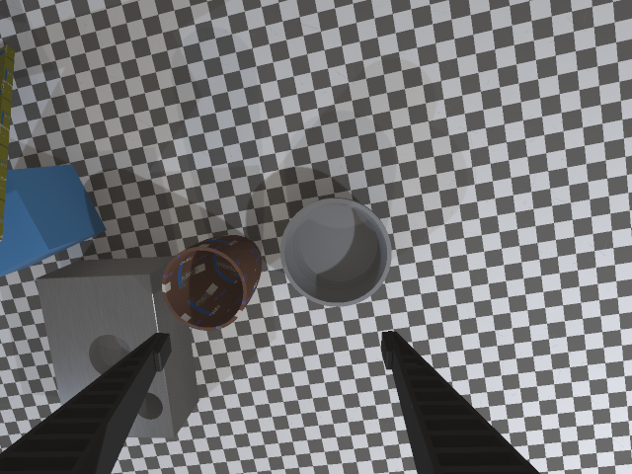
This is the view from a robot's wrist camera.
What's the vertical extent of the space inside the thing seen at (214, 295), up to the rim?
Around 87 mm.
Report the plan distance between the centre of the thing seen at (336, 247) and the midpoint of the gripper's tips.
Around 14 mm.
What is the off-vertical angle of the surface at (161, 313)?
Around 0°.
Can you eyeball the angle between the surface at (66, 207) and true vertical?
Around 0°.
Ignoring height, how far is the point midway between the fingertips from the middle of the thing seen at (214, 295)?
Around 89 mm.
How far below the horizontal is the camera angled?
Around 76°.
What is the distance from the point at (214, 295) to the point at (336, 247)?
Around 114 mm.
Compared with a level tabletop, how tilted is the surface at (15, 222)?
Around 0°.
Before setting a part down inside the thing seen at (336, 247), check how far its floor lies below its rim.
Around 36 mm.
